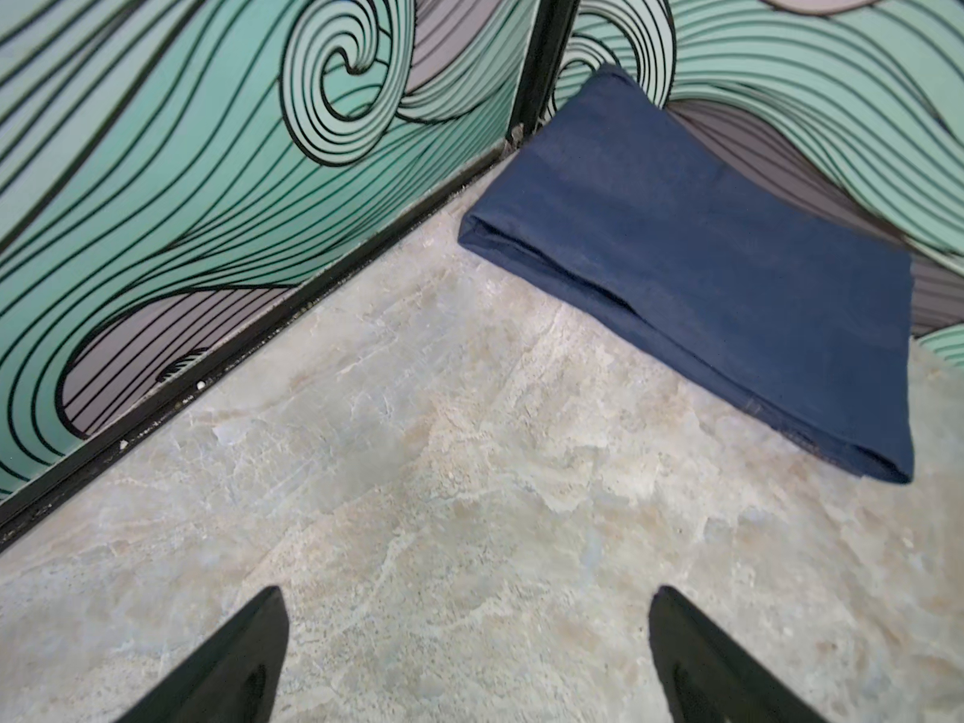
### In 3D, how far are the fingertips from the blue cloth at 751,292 in inches?
13.4

